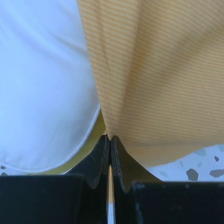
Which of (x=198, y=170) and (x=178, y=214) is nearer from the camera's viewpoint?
(x=178, y=214)

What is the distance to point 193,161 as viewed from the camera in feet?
0.97

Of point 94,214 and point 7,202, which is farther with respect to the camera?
point 94,214

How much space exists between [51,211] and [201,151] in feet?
0.96

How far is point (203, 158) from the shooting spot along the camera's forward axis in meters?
0.29

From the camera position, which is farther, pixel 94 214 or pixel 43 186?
pixel 94 214

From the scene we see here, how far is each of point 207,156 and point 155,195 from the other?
0.954ft

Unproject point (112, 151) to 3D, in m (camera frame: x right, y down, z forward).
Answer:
(0.000, 0.022, 0.116)

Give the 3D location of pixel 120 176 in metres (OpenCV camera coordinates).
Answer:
(0.003, 0.024, 0.078)

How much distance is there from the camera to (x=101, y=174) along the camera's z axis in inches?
3.27

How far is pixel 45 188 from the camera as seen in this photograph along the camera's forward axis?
0.108 ft

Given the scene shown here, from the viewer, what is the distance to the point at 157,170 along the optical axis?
0.31 metres

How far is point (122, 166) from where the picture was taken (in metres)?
0.09

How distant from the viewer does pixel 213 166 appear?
0.958 feet

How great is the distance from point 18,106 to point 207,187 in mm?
275

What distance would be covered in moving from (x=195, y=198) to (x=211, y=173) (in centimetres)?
30.2

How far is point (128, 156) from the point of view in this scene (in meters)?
0.10
